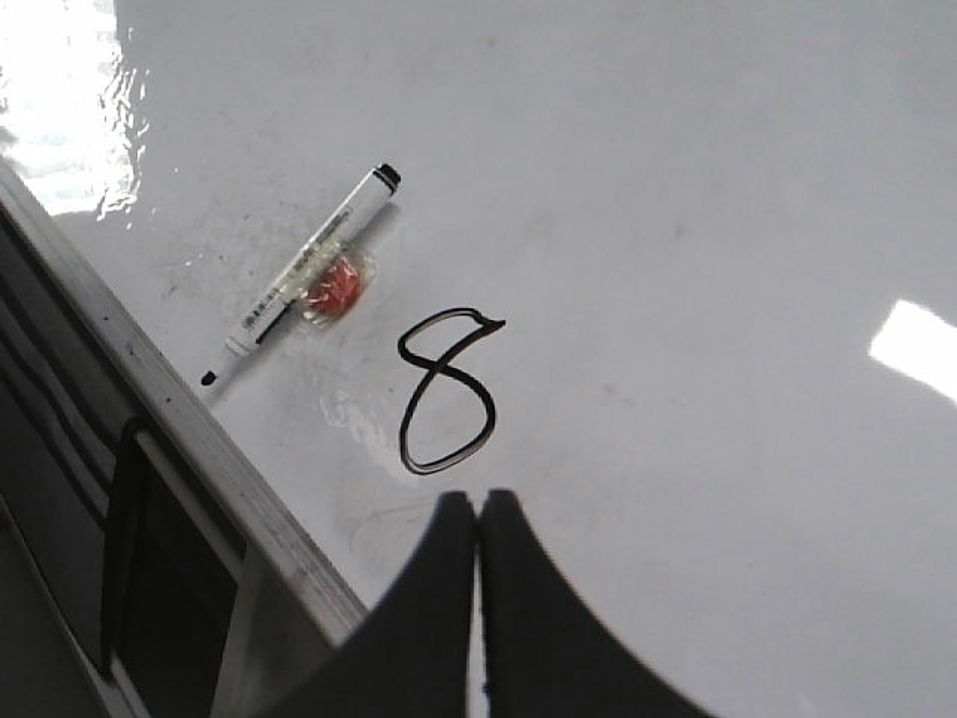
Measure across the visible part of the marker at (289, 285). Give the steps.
Physical size ≈ 14.6 cm
Edges: (202, 384), (393, 169)
Apparent size = √((393 - 202)² + (384 - 169)²) = 288 px
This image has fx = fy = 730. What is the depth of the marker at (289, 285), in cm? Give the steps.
Depth = focal length · physical size / apparent size = 730 · 14.6 / 288 = 37.0 cm
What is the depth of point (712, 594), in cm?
25.6
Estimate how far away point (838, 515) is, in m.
0.253
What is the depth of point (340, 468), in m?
0.326
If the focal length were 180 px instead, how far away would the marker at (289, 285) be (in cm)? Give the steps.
Depth = focal length · physical size / apparent size = 180 · 14.6 / 288 = 9.1 cm
